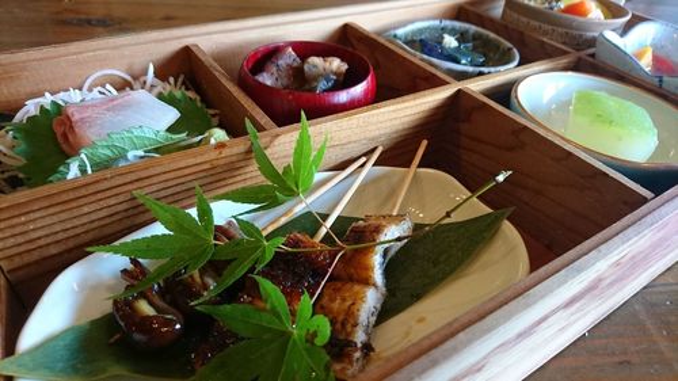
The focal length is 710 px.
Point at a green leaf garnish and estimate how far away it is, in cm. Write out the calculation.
Location: (115, 149)
Edges: (48, 179), (185, 134)
Size in pixels = √((185 - 48)² + (179 - 134)²) = 144 px
Physical size ≈ 6.1 cm
Distance from the camera = focal length × physical size / size in pixels = 710 × 6.1 / 144 = 30.1 cm
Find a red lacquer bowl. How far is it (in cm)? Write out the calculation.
Location: (303, 99)
Edges: (237, 83), (376, 83)
Size in pixels = 376 - 237 = 139 px
Physical size ≈ 6.7 cm
Distance from the camera = focal length × physical size / size in pixels = 710 × 6.7 / 139 = 34.2 cm
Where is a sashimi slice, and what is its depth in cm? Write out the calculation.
Location: (110, 118)
Edges: (54, 130), (171, 106)
Size in pixels = √((171 - 54)² + (130 - 106)²) = 119 px
Physical size ≈ 5.4 cm
Distance from the camera = focal length × physical size / size in pixels = 710 × 5.4 / 119 = 32.2 cm
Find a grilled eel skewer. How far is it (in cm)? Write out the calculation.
Location: (360, 290)
Edges: (336, 376), (380, 216)
Size in pixels = √((380 - 336)² + (376 - 216)²) = 166 px
Physical size ≈ 6.4 cm
Distance from the camera = focal length × physical size / size in pixels = 710 × 6.4 / 166 = 27.4 cm
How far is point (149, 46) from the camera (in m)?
0.37
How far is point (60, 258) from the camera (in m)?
0.28
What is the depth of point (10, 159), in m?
0.32
